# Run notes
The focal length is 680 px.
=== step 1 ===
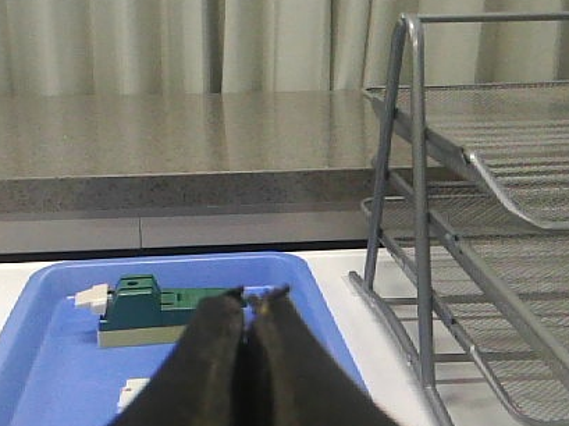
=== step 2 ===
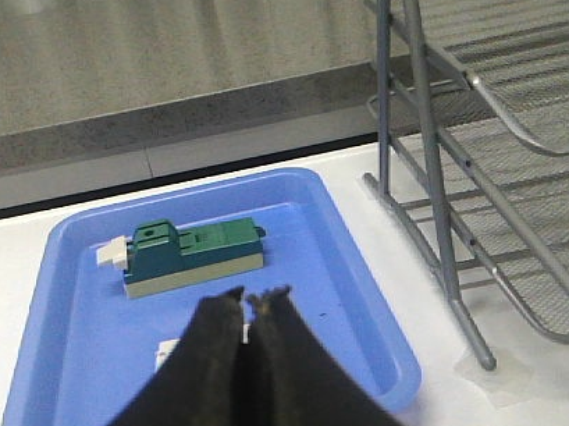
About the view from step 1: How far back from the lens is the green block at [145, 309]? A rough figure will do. 55 centimeters.
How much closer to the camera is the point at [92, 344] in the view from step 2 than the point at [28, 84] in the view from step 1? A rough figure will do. 71 centimeters.
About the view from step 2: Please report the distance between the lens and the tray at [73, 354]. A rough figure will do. 52 centimeters.
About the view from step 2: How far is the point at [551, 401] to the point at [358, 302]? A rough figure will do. 13 centimeters.
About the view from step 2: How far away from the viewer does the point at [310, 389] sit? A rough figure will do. 9 centimeters.
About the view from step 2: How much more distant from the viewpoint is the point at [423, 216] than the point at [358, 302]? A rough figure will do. 11 centimeters.
